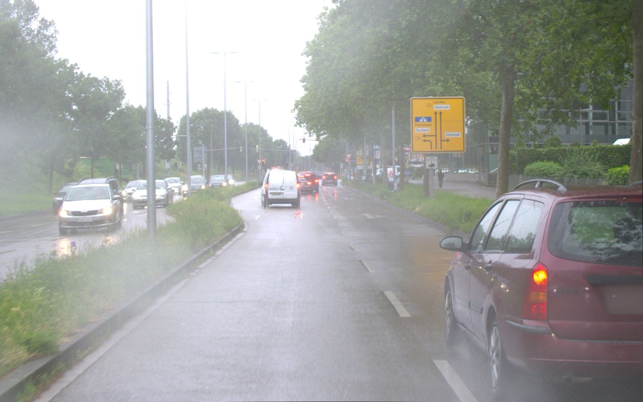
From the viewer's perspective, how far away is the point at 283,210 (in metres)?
55.4

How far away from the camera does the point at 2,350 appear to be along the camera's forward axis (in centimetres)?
814

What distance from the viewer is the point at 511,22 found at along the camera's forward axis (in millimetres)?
30520

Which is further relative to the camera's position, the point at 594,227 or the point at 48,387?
the point at 48,387

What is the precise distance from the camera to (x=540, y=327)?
6678mm

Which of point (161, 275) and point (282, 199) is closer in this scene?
point (161, 275)

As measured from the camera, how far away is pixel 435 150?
61.2m

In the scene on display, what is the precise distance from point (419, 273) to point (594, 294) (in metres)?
48.8

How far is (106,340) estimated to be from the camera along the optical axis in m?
10.3

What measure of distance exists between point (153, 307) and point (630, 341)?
7650 mm

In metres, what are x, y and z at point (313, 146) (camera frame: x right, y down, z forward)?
(-0.28, -2.42, 55.41)

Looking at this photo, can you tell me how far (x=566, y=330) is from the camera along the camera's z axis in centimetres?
657

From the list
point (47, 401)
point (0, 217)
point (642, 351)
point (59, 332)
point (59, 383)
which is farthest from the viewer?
point (0, 217)

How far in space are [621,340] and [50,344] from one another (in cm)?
448

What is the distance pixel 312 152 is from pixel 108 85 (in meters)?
26.6

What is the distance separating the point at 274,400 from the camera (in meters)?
7.70

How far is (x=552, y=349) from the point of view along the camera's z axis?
6.54 metres

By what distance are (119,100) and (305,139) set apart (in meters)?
24.3

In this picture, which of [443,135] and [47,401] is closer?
[47,401]

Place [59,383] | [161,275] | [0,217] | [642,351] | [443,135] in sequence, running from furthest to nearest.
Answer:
1. [443,135]
2. [0,217]
3. [161,275]
4. [59,383]
5. [642,351]

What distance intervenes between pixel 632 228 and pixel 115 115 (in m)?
73.4

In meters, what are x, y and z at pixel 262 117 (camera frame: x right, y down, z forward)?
(-2.73, -3.79, 55.16)

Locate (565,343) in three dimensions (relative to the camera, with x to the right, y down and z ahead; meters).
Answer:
(1.40, 0.83, 6.54)
